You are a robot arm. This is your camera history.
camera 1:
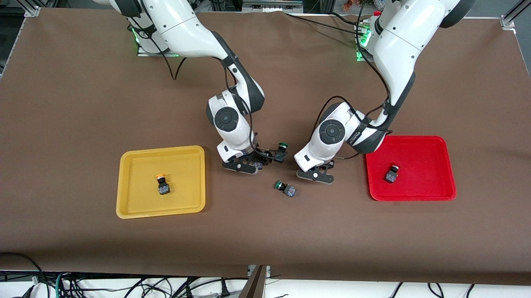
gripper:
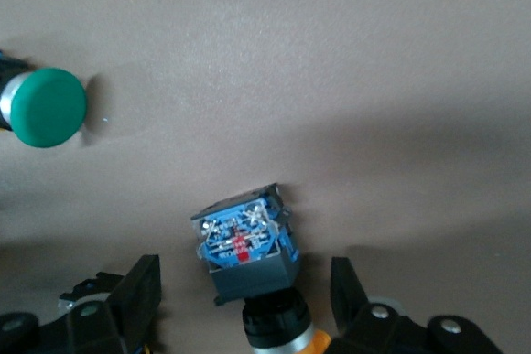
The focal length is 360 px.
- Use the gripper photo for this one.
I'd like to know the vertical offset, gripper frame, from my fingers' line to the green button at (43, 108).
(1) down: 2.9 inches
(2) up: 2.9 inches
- 2
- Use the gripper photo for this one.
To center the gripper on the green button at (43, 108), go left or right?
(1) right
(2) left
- 2
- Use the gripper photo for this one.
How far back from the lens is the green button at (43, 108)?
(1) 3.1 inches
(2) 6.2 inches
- 2
